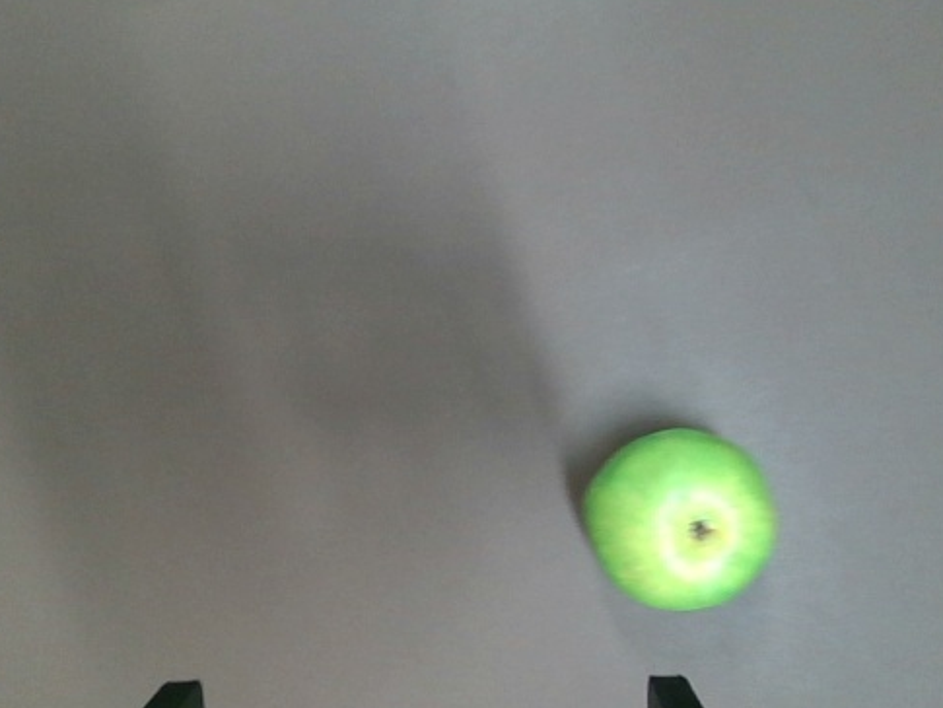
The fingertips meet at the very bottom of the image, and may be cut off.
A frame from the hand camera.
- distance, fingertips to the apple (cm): 16
